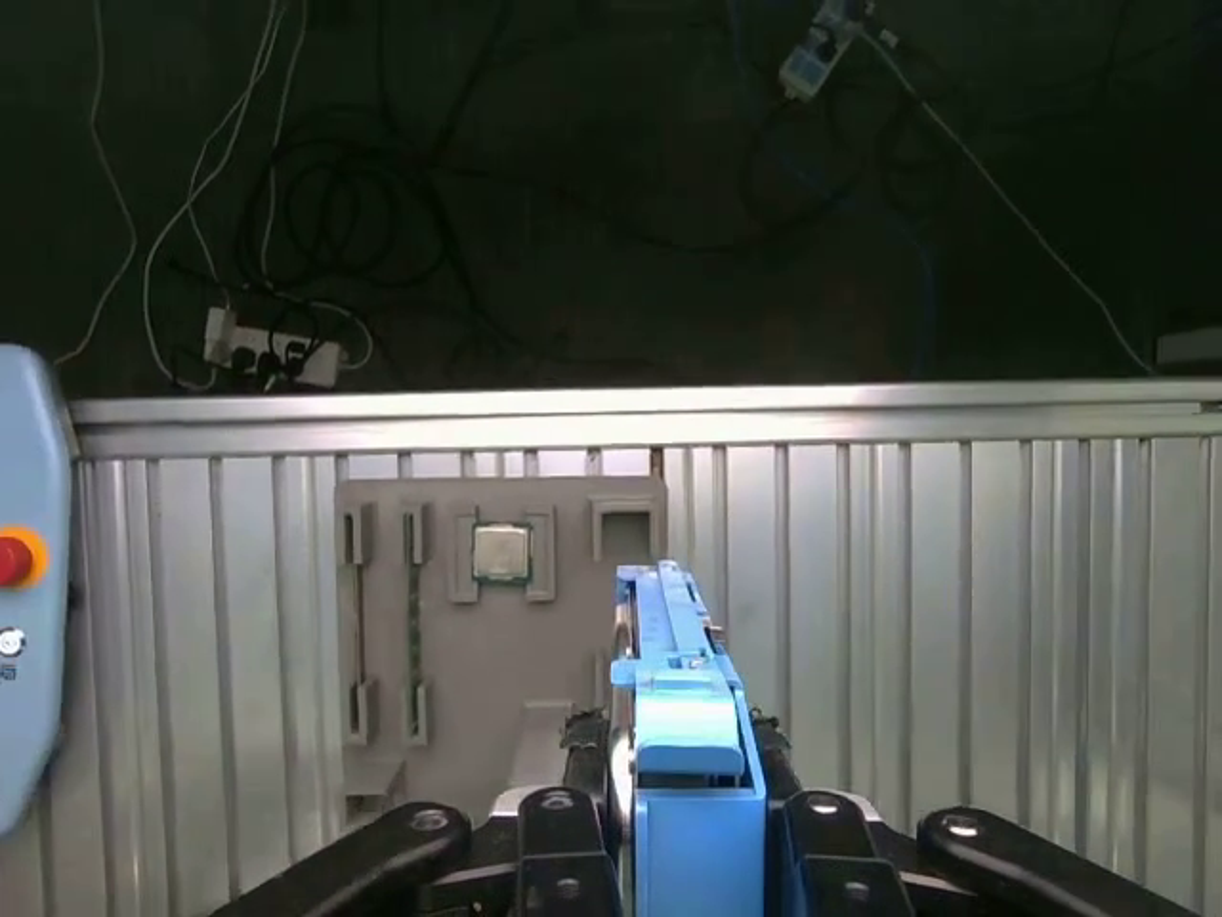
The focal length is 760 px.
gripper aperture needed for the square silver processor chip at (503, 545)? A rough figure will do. 33 mm
